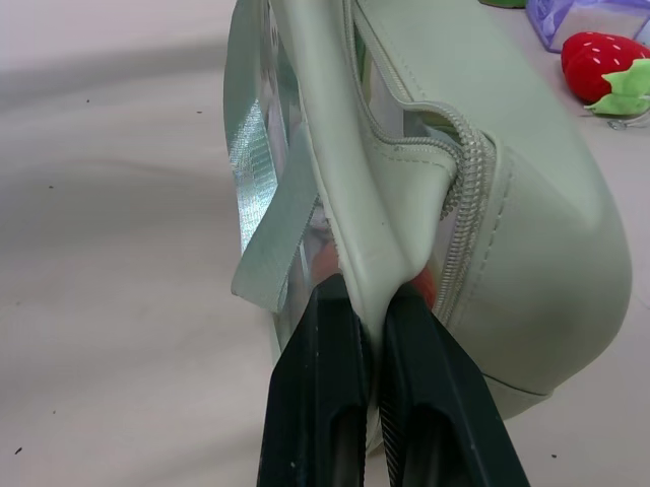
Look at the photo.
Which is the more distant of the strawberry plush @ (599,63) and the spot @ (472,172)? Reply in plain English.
Of the two, the strawberry plush @ (599,63) and the spot @ (472,172), the farther is the strawberry plush.
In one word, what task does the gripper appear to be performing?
Grasping
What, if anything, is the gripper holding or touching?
The gripper is holding the edge of a pale green bag.
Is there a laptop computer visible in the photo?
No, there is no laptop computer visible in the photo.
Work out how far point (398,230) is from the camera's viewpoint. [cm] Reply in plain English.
The range from the camera to point (398,230) is 8.2cm.
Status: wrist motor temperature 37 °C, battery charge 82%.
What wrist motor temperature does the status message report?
The reported wrist motor temperature is 37 °C.
